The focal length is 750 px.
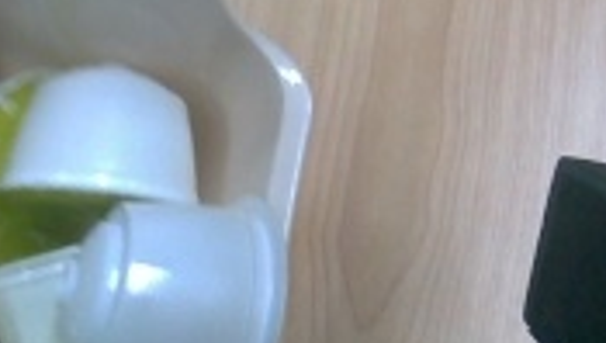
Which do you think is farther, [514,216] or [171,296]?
[514,216]

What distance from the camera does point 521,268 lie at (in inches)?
7.99

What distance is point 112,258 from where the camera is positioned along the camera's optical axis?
13.8 cm

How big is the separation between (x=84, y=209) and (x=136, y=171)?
0.045 ft

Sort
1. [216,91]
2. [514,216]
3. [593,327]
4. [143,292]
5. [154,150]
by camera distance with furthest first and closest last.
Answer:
[514,216]
[216,91]
[154,150]
[143,292]
[593,327]

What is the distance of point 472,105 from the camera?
0.711ft

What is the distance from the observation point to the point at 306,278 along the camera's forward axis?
20.5 cm

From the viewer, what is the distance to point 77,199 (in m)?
0.15

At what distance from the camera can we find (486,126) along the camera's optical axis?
215 mm

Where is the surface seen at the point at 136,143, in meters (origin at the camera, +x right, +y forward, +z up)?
(-0.036, 0.158, 0.006)

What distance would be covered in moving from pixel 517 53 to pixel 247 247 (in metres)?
0.11

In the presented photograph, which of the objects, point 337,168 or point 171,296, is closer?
point 171,296

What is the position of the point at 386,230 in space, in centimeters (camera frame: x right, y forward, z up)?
(2.1, 20.8, -1.6)

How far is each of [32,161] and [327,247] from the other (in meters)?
0.09

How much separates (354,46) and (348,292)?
0.07 metres

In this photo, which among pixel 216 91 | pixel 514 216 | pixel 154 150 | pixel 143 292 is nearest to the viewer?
pixel 143 292

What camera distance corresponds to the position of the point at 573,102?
216 millimetres

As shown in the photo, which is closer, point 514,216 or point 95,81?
point 95,81

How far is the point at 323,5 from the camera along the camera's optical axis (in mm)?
230

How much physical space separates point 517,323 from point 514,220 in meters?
0.03

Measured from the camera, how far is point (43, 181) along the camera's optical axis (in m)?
0.15

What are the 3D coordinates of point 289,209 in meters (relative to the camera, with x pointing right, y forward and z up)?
(-0.003, 0.151, -0.008)

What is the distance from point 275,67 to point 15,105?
0.06 meters
